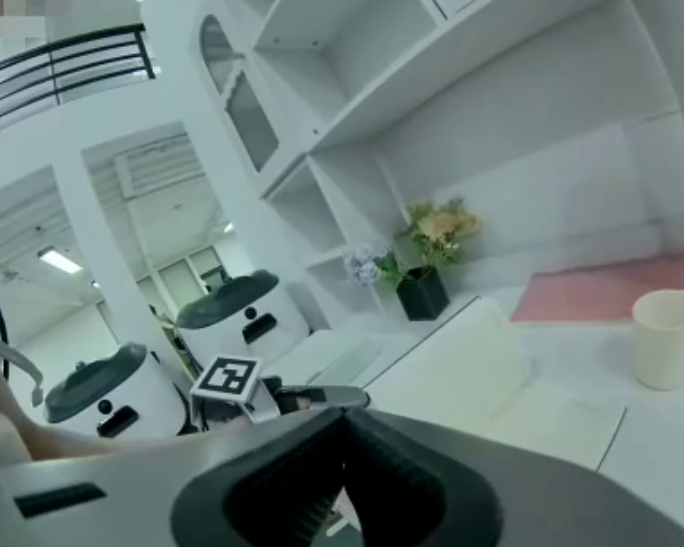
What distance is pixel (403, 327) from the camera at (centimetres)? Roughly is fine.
70 centimetres
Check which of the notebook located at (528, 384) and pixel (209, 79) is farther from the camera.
Pixel (209, 79)
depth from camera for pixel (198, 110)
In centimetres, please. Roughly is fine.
143 centimetres
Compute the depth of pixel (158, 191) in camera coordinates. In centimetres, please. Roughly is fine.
284 centimetres
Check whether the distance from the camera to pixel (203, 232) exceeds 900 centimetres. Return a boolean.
False
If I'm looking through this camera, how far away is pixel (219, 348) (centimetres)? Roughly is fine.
105 centimetres
